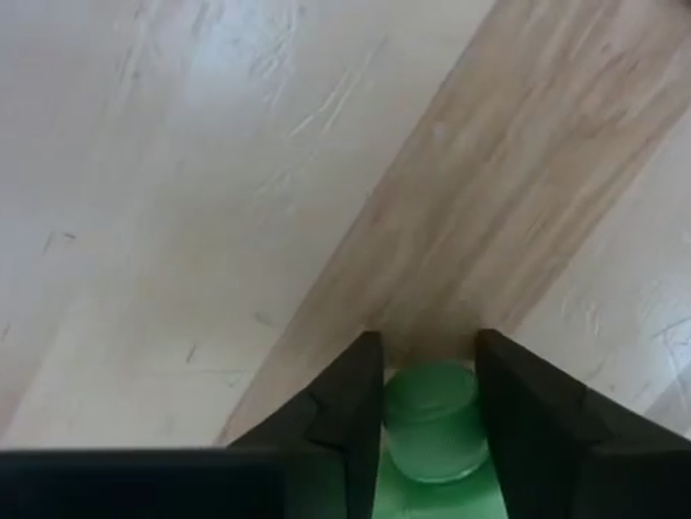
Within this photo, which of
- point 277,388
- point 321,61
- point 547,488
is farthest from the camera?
point 277,388

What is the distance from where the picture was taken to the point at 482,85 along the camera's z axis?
92mm

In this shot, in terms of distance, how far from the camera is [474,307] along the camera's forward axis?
108mm

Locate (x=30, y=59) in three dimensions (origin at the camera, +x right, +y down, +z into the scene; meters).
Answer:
(-0.058, -0.037, 0.092)

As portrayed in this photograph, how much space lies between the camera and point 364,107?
0.094m

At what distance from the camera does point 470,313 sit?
10.9 centimetres

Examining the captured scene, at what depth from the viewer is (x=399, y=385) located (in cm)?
10.0

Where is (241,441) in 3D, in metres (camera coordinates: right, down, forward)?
(-0.013, 0.024, 0.062)

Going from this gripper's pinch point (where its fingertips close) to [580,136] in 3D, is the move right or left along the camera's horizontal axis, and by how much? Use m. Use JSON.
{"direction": "right", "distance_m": 0.030}

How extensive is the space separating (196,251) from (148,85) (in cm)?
3.4

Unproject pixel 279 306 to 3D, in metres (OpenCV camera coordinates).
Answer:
(-0.015, 0.011, 0.108)

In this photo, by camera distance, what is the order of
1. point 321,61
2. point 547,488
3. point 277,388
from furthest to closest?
point 277,388 > point 321,61 > point 547,488

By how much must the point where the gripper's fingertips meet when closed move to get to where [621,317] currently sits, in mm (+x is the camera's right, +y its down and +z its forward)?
(47, -6, 1)

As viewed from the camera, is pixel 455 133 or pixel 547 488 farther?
pixel 455 133

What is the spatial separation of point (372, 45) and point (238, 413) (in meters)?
0.089

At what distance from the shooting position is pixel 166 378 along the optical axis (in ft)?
0.375

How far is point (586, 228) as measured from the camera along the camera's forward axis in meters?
0.101

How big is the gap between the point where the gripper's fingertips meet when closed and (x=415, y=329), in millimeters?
6

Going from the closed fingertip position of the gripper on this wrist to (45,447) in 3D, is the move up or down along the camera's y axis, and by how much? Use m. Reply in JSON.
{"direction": "down", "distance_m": 0.027}

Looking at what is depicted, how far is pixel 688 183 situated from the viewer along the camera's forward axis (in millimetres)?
98

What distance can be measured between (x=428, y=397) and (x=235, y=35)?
3.19 inches

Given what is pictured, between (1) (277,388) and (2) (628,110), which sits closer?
(2) (628,110)

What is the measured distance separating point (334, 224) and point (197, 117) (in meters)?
0.034

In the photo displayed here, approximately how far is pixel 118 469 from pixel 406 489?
76 mm

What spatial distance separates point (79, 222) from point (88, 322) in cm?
2.3

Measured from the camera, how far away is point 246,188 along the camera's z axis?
0.100 metres
